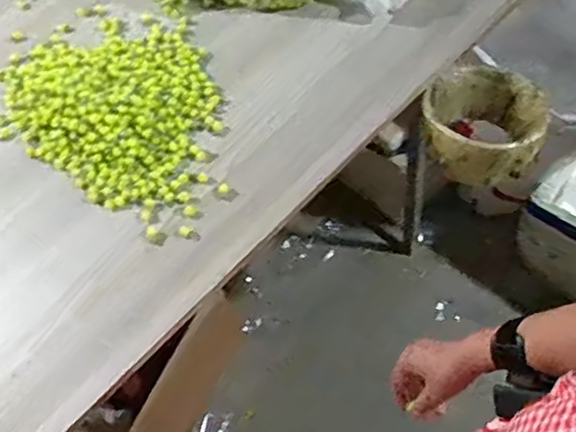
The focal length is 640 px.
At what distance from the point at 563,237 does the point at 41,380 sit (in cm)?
104.4

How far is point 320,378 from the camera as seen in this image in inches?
59.33

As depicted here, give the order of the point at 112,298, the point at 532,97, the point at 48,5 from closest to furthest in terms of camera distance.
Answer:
the point at 112,298 → the point at 532,97 → the point at 48,5

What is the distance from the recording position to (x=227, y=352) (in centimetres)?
149.9

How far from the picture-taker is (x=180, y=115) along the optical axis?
3.005ft

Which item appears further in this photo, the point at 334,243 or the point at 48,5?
the point at 334,243

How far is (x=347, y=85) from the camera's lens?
110.0 centimetres

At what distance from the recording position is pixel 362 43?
41.04 inches

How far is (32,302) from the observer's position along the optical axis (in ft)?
2.67

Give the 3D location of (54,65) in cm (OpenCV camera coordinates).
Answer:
(-35.3, -22.7, 98.7)

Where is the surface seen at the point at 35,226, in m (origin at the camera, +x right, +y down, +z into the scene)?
(-0.335, 0.013, 0.869)

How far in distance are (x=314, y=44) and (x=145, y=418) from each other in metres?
0.86

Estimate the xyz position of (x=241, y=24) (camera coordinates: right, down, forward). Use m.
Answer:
(-0.075, -0.309, 1.040)

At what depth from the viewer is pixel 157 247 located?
2.691 feet

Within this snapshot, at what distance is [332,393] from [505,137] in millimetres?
752

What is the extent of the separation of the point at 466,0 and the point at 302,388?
91.9 cm

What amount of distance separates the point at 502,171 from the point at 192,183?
42.6 centimetres

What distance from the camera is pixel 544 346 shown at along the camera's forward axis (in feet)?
1.77

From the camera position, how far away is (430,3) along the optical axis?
1031mm

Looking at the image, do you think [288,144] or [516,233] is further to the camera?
[516,233]

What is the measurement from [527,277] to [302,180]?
1.994 feet

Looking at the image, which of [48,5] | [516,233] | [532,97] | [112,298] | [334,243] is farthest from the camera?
[334,243]
